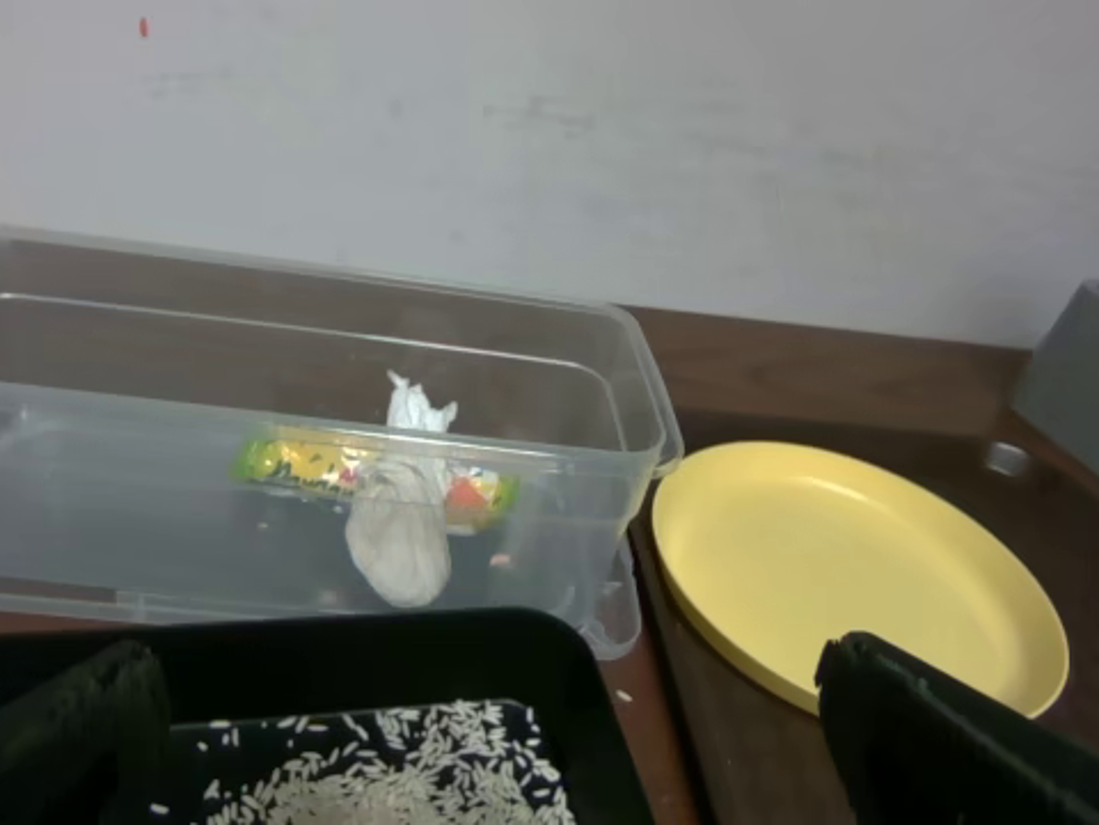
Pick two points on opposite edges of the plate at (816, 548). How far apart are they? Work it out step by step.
Physical size: about 17.5 cm
Edges: (668, 574), (1036, 582)
Size in the image = sqrt((1036 - 668)^2 + (582 - 574)^2) = 368 px
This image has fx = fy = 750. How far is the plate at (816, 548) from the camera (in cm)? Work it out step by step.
Depth = focal length * physical size / size in the image = 750 * 17.5 / 368 = 35.7 cm
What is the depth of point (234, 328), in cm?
36.9
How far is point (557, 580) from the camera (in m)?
0.295
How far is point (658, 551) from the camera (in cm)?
34.0
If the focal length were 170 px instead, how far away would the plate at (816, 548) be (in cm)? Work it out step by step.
Depth = focal length * physical size / size in the image = 170 * 17.5 / 368 = 8.1 cm
